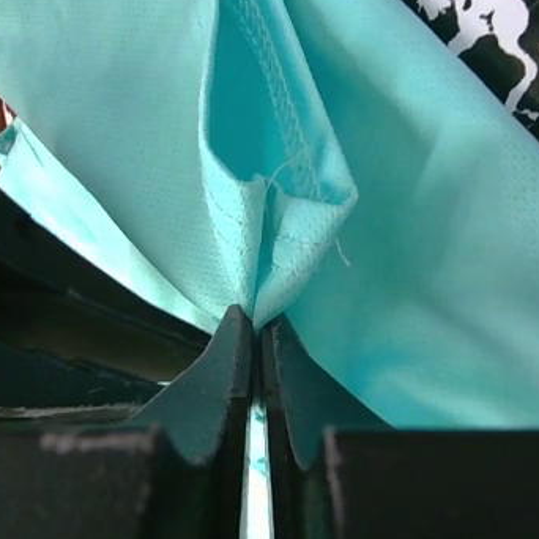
1. Please report the distance between the lens and the teal shirt near [497, 276].
A. 0.071 meters B. 0.125 meters C. 0.219 meters
B. 0.125 meters
2. What's the horizontal offset of the teal shirt near [497, 276] from the tool tip in this view?
A. left: 0.049 meters B. right: 0.049 meters
B. right: 0.049 meters
